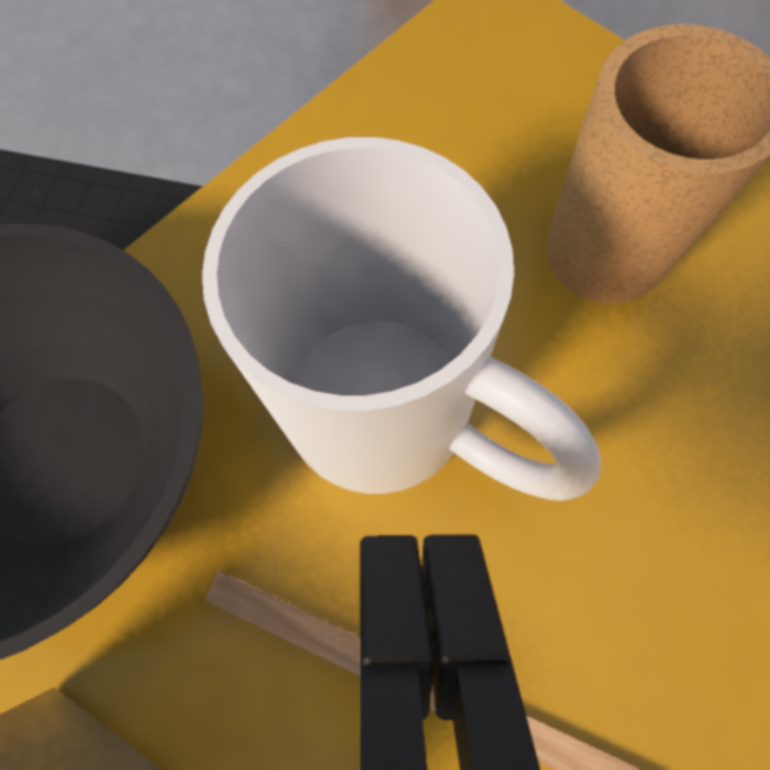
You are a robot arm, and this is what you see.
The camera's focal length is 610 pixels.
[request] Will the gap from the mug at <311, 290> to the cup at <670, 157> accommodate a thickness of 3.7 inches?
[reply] no
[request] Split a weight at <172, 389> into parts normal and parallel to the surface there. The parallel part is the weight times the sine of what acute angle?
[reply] 55°
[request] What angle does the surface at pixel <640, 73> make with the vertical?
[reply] 1°
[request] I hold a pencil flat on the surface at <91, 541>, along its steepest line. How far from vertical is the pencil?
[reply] 45°
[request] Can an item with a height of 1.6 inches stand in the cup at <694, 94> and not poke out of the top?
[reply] yes
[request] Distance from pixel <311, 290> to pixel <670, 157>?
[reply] 4.2 inches
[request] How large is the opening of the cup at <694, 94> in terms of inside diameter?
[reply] 1.7 inches
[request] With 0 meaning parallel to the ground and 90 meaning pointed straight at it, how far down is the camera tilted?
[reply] 70°
